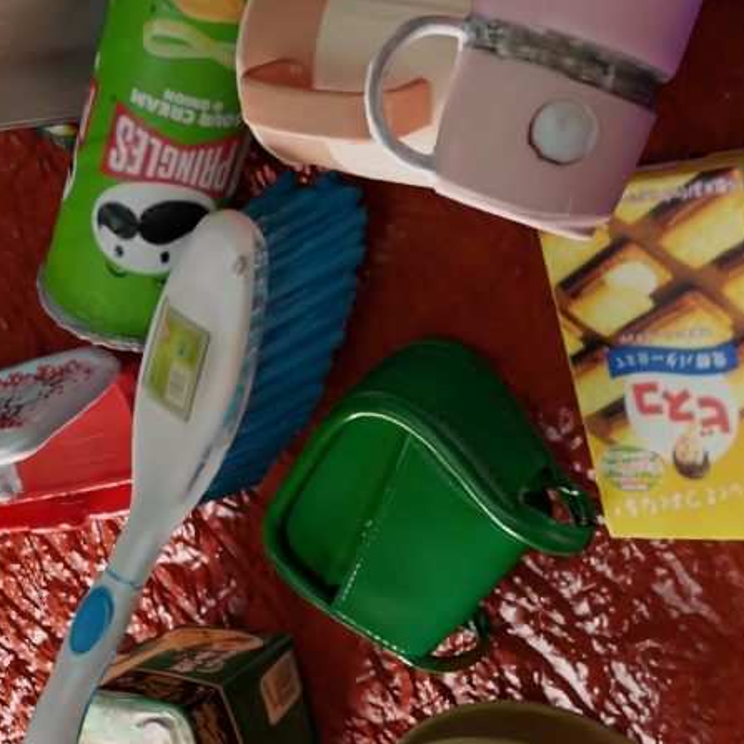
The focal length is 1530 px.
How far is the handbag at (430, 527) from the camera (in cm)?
65.3
